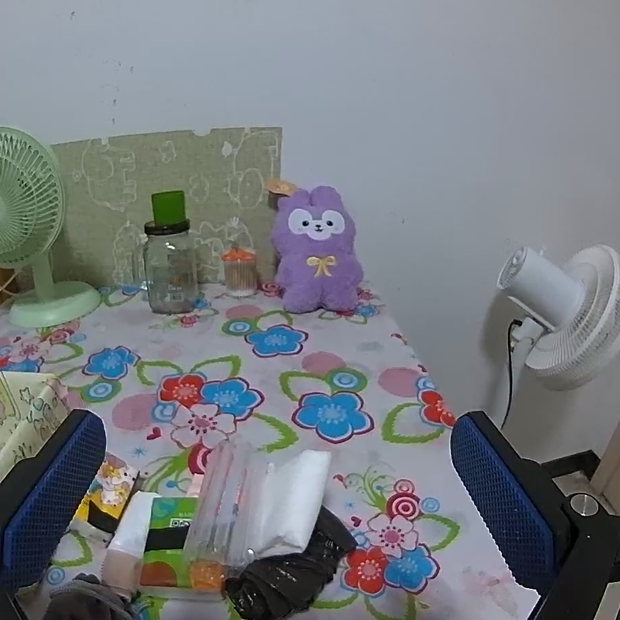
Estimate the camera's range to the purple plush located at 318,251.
63.8 centimetres

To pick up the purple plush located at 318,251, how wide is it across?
12.3 centimetres

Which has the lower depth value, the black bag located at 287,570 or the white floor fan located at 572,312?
the black bag

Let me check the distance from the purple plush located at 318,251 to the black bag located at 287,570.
49.1 centimetres

